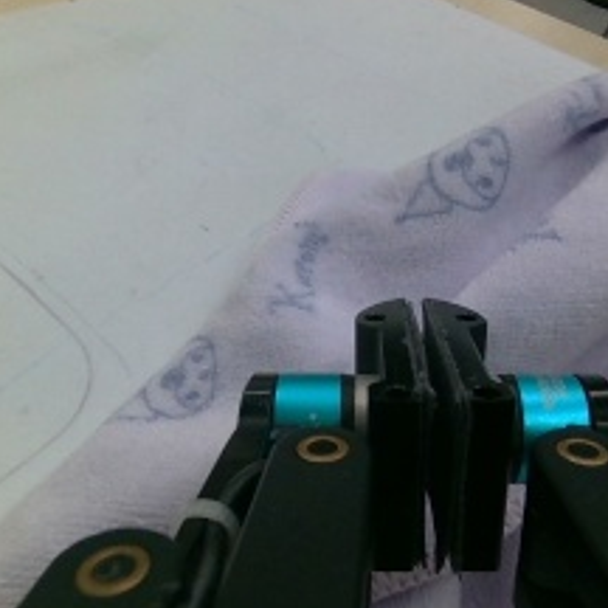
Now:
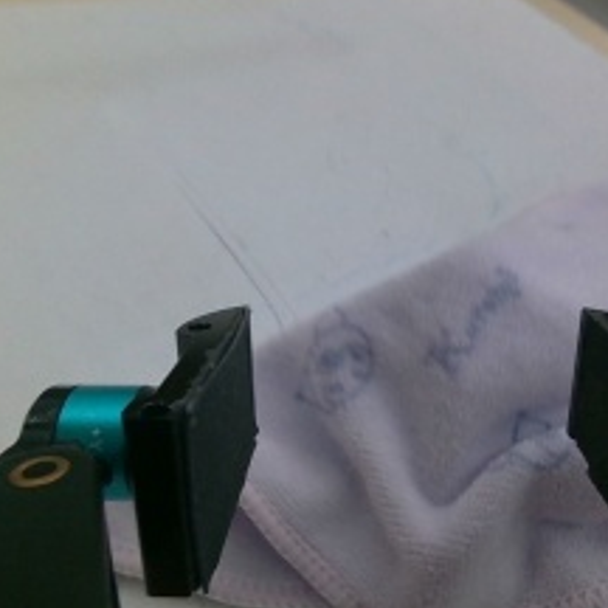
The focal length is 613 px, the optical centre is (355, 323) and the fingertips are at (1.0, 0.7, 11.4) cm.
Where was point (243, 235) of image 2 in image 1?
[39, 265]
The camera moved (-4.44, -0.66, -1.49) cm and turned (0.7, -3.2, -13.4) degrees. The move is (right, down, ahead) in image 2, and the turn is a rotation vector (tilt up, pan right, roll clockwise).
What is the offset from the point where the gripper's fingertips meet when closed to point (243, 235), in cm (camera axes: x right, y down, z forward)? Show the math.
In image 1: (39, 265)
Lens distortion: small
Without the rotation = (39, 265) rotated by (-0.7, 3.2, 13.4) degrees = (102, 208)
Parallax in x = 102 - 243 = -141 px
Pixels from centre = 102 - 355 = -253 px
Depth = (focal length * move right - pixels from centre * move ahead) / parallax = (613 * (-4.44) - (-253) * (-1.49)) / (-141) = (-2721.72 - 376.97) / (-141) = -3098.69 / (-141) = 22.0 cm
Right of the camera = (x - centre x) * depth / focal length = (243 - 355) * 22.0 / 613 = -4.0 cm
Down from the camera = (y - centre y) * depth / focal length = (235 - 323) * 22.0 / 613 = -3.2 cm
Offset = (right, down, depth) - fingertips = (-4.0, -3.2, 22.0) - (1.0, 0.7, 11.4) = (-5.0, -3.9, 10.6) cm
If I closed now, would that point be between the fingertips? no
